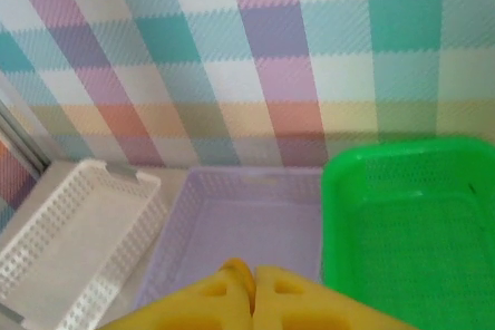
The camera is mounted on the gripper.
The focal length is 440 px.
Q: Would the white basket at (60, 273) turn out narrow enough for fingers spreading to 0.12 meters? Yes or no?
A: no
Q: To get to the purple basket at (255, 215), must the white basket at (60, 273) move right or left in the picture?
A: right
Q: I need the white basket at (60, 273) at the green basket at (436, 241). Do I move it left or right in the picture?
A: right
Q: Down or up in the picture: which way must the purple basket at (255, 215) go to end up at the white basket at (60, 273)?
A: down
